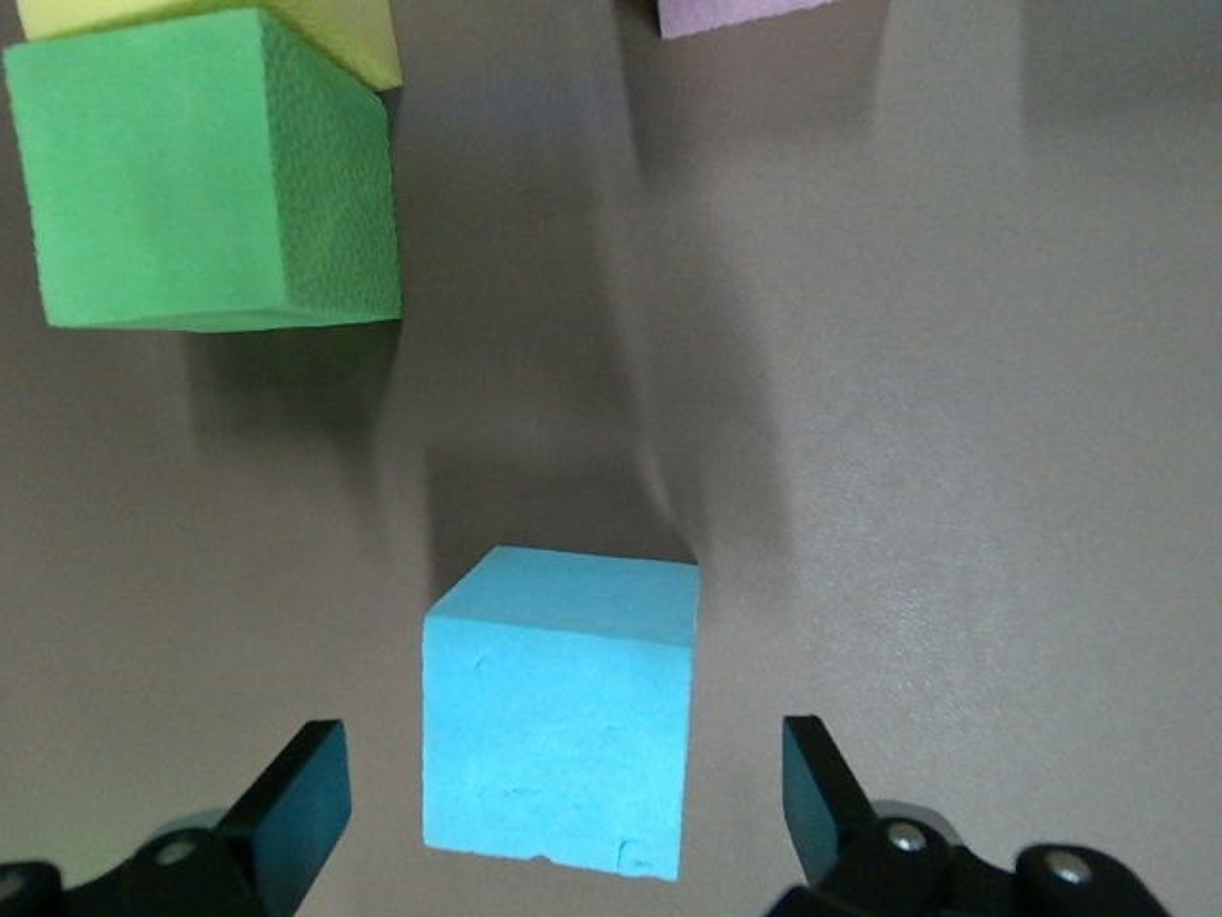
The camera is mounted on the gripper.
- Suppose a fan blew on the yellow block @ (350,29) from the side that faces the centre of the picture. Which way would it get pushed, right or left?
- Left.
- Suppose each object is pasted where the other one was. Is the yellow block @ (350,29) now to the right or left of the light blue block @ (558,654)?
- Right.
- For someone standing in front of the camera and facing it, is the green block @ (205,161) to their left or right?
- Right.
- Putting the light blue block @ (558,654) into the spot the green block @ (205,161) currently occupies means moving it which way in the image, right or left?
- Left.
